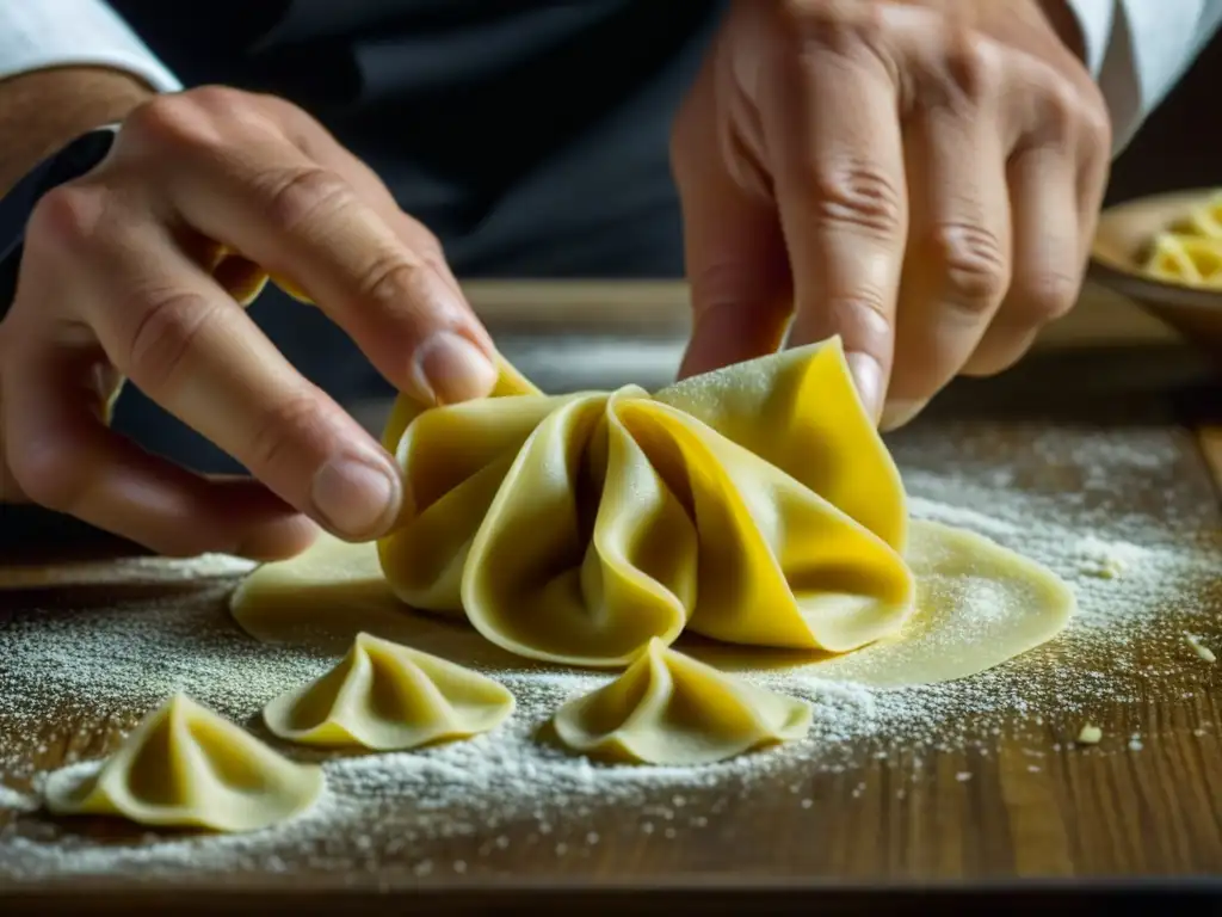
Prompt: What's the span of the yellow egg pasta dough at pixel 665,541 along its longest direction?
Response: Around 16.0 cm long.

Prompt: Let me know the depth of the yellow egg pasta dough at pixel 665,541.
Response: 45.8 cm or so.

